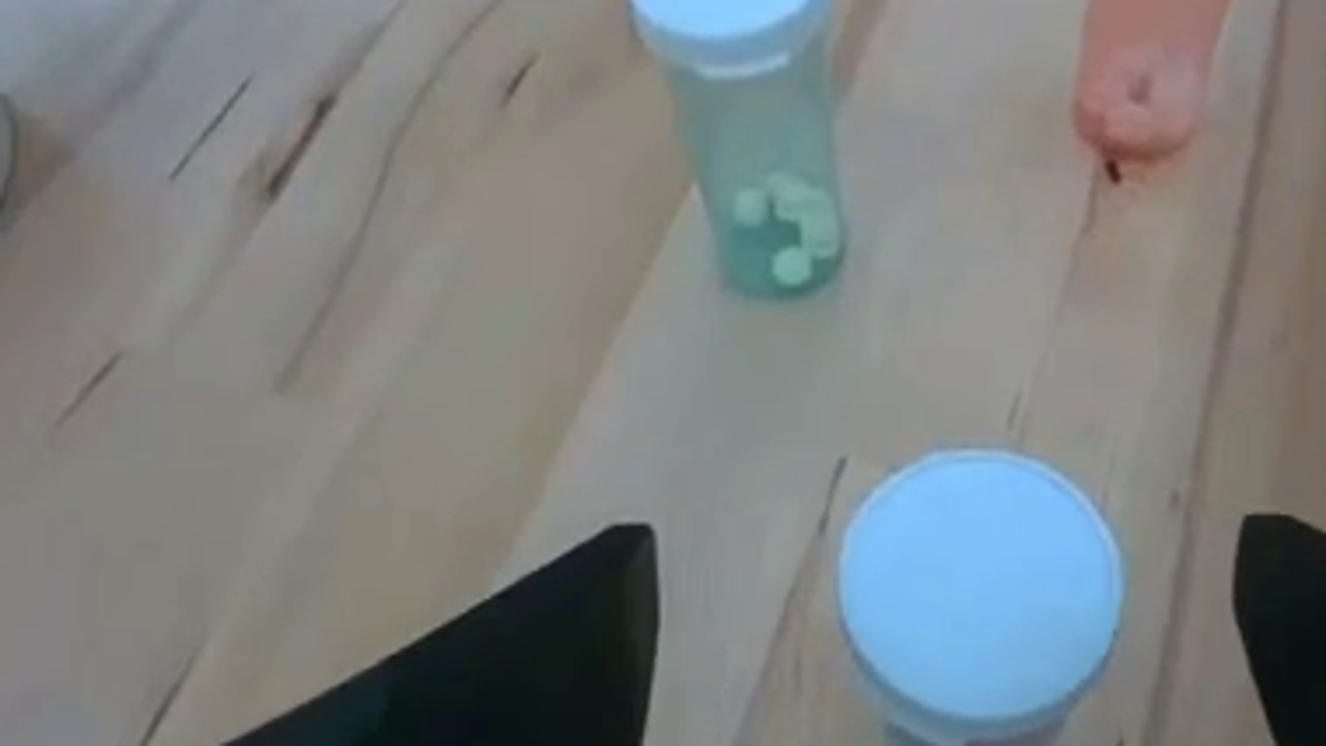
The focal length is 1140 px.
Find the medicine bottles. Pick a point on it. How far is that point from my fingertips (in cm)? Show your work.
Where the fingertips would meet: at (941, 571), depth ~ 11.0 cm
Medicine bottles: at (981, 604), depth ~ 10.2 cm
Ahead = object depth - fingertip depth = 10.2 - 11.0 = -0.8 cm
Right of the fingertips ~ 0.3 cm
Down from the fingertips ~ 0.2 cm
Straight-line distance = sqrt(ahead**2 + right**2 + down**2) = sqrt((-0.8)**2 + 0.3**2 + 0.2**2) = 0.9 cm
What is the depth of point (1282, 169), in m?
0.202
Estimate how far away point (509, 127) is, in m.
0.222
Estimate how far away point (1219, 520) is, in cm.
17.0
